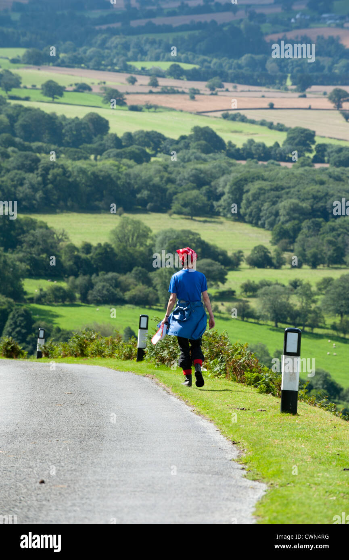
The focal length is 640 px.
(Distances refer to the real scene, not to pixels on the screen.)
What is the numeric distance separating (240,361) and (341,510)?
8888 mm

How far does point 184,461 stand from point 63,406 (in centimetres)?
378

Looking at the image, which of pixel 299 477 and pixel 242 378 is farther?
pixel 242 378

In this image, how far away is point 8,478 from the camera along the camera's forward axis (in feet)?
19.6

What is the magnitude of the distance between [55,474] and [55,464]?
0.38 m

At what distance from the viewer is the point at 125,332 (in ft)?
250

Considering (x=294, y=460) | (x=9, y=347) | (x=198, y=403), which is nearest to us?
(x=294, y=460)

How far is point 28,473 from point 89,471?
1.91 feet

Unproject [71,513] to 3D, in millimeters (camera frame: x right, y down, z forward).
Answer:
(-808, 1825, 5023)

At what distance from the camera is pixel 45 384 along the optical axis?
12.6 meters

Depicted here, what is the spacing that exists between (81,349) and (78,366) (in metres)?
5.67

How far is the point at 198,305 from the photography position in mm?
11156

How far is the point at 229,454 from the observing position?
280 inches

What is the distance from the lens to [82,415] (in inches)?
362

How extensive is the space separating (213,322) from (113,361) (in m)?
7.98

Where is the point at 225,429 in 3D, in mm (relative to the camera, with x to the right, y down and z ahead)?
(674, 1972, 8453)

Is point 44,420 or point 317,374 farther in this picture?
point 317,374

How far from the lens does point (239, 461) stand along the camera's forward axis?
684cm

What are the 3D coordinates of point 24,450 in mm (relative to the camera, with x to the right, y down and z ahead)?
(-1655, 1885, 7105)

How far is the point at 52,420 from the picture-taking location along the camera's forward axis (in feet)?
29.0

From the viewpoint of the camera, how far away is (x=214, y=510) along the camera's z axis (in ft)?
16.8

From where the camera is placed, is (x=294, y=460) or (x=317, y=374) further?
(x=317, y=374)

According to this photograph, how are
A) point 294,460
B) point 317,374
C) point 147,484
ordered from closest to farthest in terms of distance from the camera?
point 147,484
point 294,460
point 317,374
